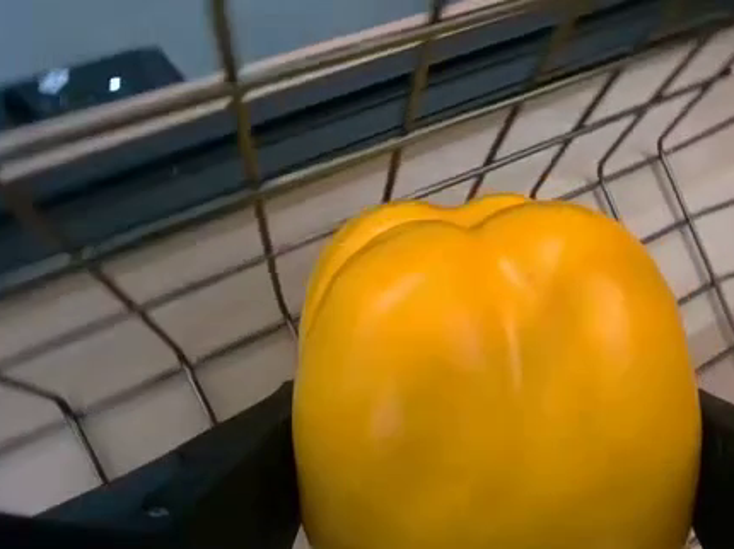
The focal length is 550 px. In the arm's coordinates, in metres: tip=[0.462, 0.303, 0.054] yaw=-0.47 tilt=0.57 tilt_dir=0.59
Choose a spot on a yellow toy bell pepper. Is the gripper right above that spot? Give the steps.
Yellow toy bell pepper: pixel (492, 401)
Spot straight below the gripper: (498, 409)
Offset right in the image ≈ -0.010 m
Offset up in the image ≈ 0.002 m
Image right, in the arm's axes = (cos(yaw), sin(yaw)) = (cos(-0.47), sin(-0.47)) = (0.892, -0.453)
Image up, in the arm's axes = (-sin(yaw), cos(yaw)) = (0.453, 0.892)
Move = offset right × image right + offset up × image up = -0.010 × (0.892, -0.453) + 0.002 × (0.453, 0.892) = (-0.008, 0.006) m
Goal = tip + move = (0.462, 0.303) + (-0.008, 0.006) = (0.454, 0.309) m
Distance to move = √((-0.008)² + 0.006²) = 0.010 m
Lined up (within 0.02 m)? 0.010 < 0.02, so yes
